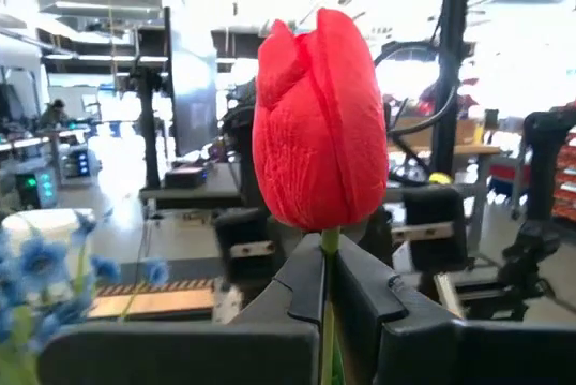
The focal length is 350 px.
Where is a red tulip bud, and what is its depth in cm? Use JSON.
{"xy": [319, 139], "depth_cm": 8.3}
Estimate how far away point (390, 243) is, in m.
0.226
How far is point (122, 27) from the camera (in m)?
4.712
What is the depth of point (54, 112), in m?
4.807
